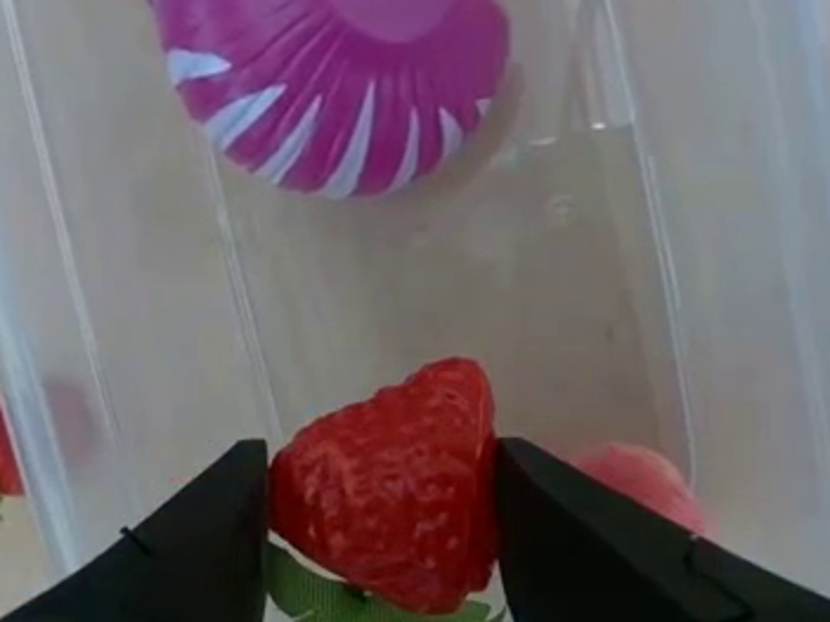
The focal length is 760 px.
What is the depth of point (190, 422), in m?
0.17
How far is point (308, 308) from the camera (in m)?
0.16
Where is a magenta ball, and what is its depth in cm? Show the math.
Position in the image: (322, 46)
Opposite edges: (166, 54), (507, 54)
Apparent size = 507 - 166 = 341 px
Physical size ~ 5.0 cm
Depth = focal length * physical size / apparent size = 760 * 5.0 / 341 = 11.1 cm
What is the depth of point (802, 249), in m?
0.13
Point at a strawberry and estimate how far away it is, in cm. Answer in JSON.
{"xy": [388, 486], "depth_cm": 9.2}
